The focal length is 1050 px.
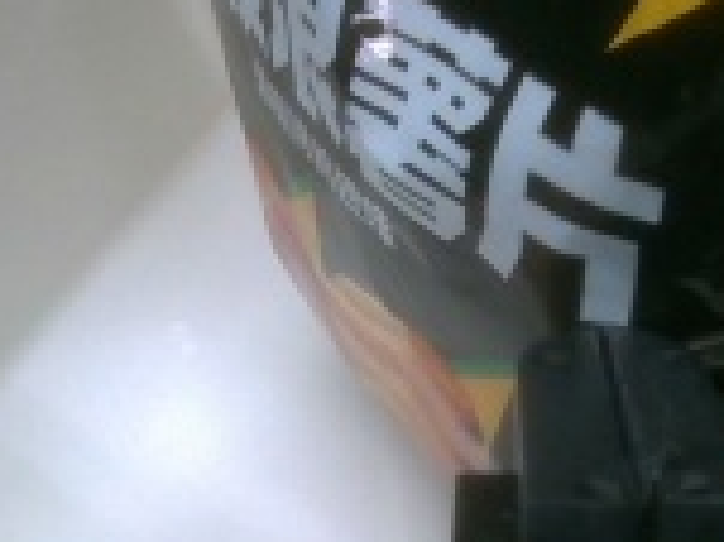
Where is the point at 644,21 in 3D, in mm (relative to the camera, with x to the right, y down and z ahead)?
(22, -19, 80)

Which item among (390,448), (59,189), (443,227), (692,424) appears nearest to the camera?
(692,424)

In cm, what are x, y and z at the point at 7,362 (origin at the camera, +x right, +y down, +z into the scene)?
(-8.7, 2.3, 27.2)

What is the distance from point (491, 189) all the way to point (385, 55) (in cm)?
1.8

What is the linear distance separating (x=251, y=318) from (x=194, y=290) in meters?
0.020

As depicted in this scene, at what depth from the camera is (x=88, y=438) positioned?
0.257m

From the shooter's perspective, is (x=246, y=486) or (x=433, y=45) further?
(x=246, y=486)

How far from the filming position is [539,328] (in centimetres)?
10.6

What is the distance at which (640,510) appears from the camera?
0.074m

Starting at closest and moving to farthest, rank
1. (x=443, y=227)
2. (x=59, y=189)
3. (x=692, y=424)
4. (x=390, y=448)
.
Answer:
(x=692, y=424)
(x=443, y=227)
(x=390, y=448)
(x=59, y=189)

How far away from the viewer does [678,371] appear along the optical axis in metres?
0.089

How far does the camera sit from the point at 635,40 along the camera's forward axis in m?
0.081

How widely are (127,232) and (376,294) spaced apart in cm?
15.8

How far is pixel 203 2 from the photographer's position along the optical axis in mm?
274

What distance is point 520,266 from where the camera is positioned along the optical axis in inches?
3.94

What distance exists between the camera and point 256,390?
0.250m

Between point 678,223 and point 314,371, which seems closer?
point 678,223

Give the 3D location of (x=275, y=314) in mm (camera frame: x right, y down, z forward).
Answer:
(-20, 11, 261)

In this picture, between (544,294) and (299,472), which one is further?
(299,472)

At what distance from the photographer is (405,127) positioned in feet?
0.326

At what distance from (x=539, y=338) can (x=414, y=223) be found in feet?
0.058

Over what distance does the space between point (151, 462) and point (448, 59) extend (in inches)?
6.62
